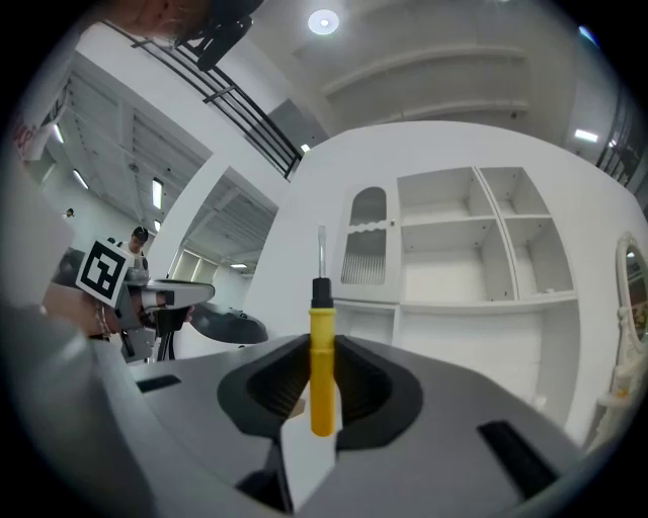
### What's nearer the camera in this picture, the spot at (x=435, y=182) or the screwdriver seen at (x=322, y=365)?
The screwdriver seen at (x=322, y=365).

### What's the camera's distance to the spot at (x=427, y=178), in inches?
25.6 inches.

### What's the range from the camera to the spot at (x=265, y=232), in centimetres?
294.9 centimetres.

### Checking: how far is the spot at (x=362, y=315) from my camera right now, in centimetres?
77.1 centimetres.

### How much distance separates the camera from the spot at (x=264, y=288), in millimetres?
1335 millimetres.

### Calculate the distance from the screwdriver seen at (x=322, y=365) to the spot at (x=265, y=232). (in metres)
3.163 metres.

